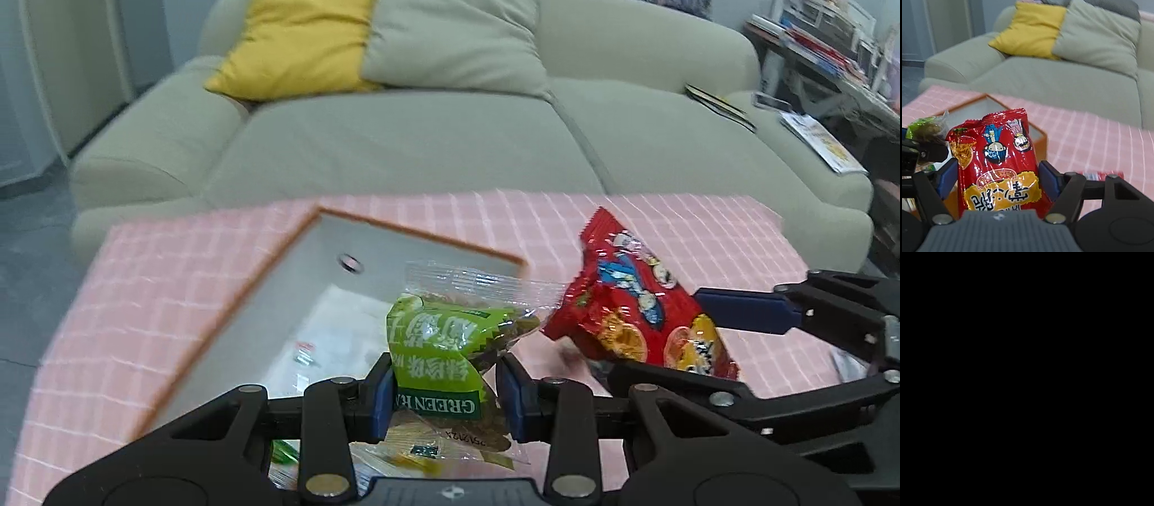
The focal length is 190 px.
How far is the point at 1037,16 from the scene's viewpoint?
1007mm

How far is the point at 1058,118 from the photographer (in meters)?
0.583

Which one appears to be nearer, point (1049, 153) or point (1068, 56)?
point (1049, 153)

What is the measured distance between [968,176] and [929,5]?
2614 millimetres

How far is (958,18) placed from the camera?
2420mm

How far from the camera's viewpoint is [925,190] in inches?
2.77

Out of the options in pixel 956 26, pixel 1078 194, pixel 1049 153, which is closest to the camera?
pixel 1078 194

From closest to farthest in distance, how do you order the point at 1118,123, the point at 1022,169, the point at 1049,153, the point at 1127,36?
the point at 1022,169, the point at 1049,153, the point at 1118,123, the point at 1127,36

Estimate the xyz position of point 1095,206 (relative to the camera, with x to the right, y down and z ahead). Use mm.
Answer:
(142, 162, 351)

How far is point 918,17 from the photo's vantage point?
5.793 feet

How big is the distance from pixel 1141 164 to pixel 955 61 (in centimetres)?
87.7

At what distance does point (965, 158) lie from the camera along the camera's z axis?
0.137m

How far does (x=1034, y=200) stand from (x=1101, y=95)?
2.112 feet

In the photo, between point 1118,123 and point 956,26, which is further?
point 956,26

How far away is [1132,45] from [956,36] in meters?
2.479

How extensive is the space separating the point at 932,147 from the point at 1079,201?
144 millimetres

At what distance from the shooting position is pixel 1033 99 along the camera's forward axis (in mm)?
676

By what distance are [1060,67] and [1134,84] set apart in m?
0.365

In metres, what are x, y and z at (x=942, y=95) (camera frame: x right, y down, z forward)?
(-0.330, -0.117, 0.692)

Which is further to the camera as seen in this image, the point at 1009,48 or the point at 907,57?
the point at 907,57

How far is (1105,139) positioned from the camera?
0.507 m

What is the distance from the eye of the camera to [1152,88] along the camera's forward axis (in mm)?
744

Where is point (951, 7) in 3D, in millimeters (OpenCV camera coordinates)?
(-1041, -1700, 2213)
